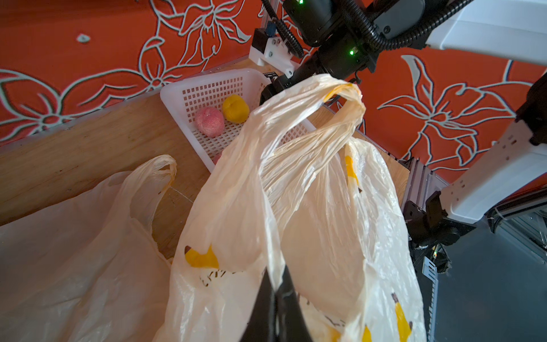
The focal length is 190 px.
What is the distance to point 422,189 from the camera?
62.4 centimetres

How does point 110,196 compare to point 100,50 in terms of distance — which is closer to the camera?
point 110,196

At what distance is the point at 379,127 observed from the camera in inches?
28.70

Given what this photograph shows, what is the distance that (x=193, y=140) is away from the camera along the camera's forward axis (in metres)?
0.350

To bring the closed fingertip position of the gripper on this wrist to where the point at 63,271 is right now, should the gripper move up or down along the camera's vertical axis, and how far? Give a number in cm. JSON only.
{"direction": "down", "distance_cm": 9.7}

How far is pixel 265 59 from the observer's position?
1.031 feet

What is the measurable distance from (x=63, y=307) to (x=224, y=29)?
0.702 metres

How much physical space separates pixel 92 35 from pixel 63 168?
24.7 cm

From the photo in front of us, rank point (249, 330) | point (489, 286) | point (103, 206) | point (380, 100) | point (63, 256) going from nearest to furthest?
point (249, 330) → point (63, 256) → point (103, 206) → point (489, 286) → point (380, 100)

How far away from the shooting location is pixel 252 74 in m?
0.519

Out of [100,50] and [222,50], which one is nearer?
[100,50]

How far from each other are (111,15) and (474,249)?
1.040 m

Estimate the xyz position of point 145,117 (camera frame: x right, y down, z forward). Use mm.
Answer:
(-320, -109, 466)

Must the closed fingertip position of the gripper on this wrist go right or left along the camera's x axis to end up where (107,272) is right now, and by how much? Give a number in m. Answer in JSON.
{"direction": "left", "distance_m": 0.263}

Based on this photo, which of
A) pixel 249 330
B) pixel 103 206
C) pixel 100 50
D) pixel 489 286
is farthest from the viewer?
pixel 489 286

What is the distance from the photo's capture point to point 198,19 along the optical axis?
1.738 feet

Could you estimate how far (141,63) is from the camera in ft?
1.559

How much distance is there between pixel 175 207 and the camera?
0.379 m

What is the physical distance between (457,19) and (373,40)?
74 mm

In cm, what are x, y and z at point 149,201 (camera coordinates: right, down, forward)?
(-24.5, 6.6, 37.1)

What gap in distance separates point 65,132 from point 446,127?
0.999 metres

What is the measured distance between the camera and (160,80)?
0.543m

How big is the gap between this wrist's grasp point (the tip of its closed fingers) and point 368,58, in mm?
260

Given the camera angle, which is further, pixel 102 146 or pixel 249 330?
pixel 102 146

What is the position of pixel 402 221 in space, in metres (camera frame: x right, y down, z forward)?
(0.112, 0.047, 0.171)

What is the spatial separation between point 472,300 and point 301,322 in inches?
25.87

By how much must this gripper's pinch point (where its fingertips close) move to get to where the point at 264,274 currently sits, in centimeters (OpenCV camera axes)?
(-0.6, -0.5, -0.9)
